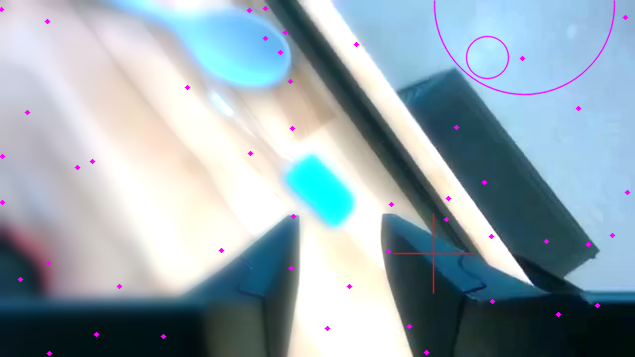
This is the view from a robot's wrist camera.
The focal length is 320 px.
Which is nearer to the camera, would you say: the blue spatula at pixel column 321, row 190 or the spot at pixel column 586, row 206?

The blue spatula at pixel column 321, row 190.

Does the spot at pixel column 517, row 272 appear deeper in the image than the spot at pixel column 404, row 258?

Yes.

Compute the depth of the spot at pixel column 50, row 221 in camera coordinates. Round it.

29 centimeters.

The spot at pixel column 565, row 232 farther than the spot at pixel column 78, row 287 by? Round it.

30 centimeters.

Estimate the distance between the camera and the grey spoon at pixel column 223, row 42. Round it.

26 centimeters.

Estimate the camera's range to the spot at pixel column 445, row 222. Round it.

26 centimeters.

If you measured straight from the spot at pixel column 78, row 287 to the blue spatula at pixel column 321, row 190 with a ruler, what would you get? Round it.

24 centimeters.

